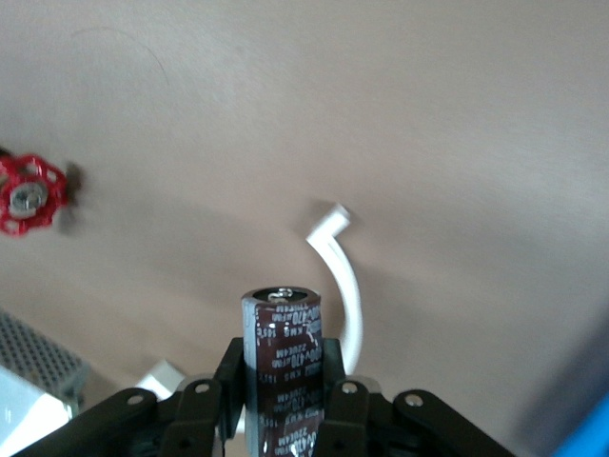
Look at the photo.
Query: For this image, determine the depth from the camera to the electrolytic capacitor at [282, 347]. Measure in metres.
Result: roughly 0.127 metres
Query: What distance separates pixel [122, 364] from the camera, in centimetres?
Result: roughly 27.8 centimetres
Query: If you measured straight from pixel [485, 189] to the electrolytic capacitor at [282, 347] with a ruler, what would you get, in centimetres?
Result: roughly 16.7 centimetres
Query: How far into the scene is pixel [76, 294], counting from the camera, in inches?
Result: roughly 10.5 inches
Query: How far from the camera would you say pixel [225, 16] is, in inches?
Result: roughly 8.4 inches
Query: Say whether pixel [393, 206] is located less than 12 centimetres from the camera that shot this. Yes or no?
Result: no
